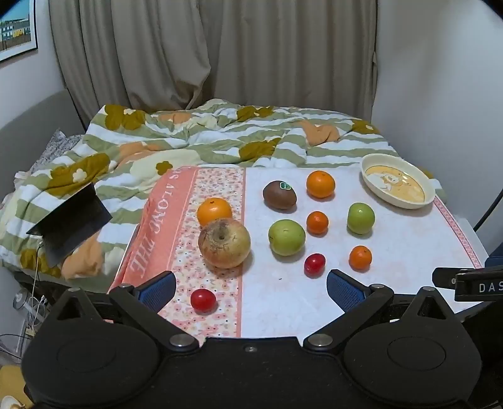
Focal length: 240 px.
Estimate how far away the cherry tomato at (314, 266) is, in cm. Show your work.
Physical size ≈ 3.3 cm
Edges: (314, 253), (314, 277)
Size in the image = 277 - 253 = 24 px
Distance = focal length × physical size / size in the image = 240 × 3.3 / 24 = 33.0 cm
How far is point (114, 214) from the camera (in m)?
0.718
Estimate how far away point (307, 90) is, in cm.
142.2
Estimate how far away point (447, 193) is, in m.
0.793
